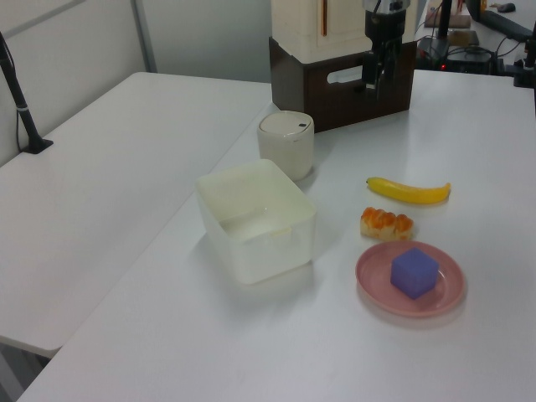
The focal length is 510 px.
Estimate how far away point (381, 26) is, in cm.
94.7
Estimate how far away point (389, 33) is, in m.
0.953
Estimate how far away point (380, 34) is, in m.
0.958
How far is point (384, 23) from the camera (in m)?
0.941
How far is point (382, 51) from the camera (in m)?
0.980
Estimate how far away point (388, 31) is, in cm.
95.0
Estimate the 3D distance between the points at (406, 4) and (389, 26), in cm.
4.6
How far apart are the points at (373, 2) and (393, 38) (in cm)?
7.9
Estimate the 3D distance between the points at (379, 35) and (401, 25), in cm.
4.4
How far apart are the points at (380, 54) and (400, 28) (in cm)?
5.7
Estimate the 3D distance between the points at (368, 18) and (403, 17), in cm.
6.3
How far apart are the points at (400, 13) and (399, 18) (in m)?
0.014
